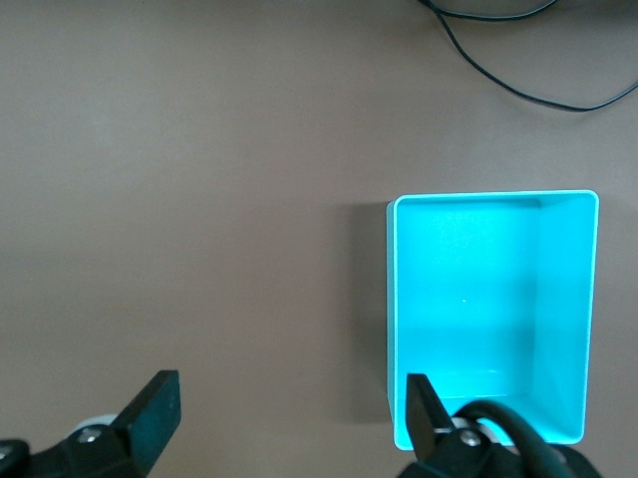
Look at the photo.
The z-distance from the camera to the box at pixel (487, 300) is 55.3 cm.
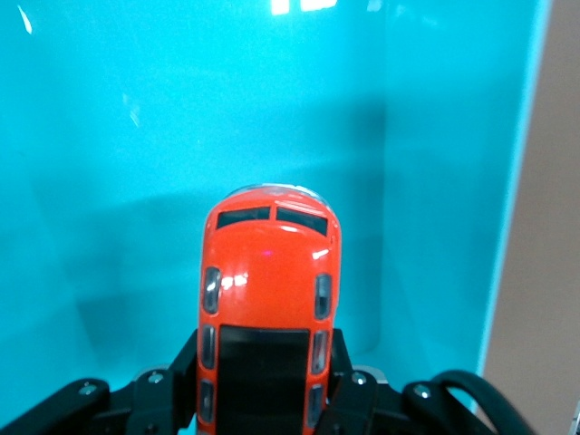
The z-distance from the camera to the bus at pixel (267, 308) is 10.9 cm.
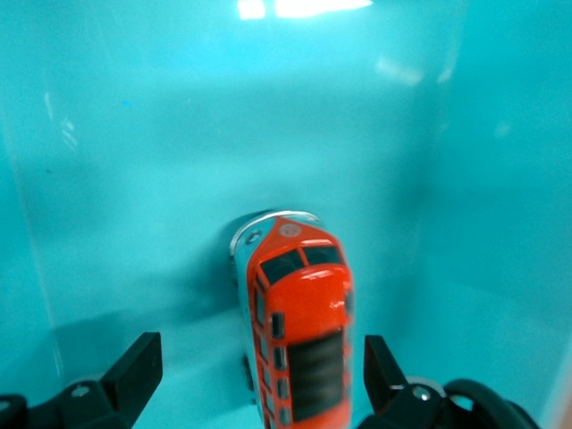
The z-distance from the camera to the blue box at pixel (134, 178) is 14.3 cm.
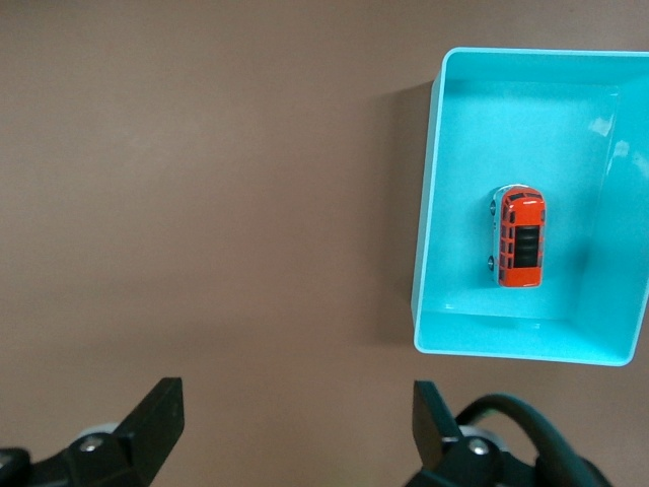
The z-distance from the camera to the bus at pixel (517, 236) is 45.0 cm.
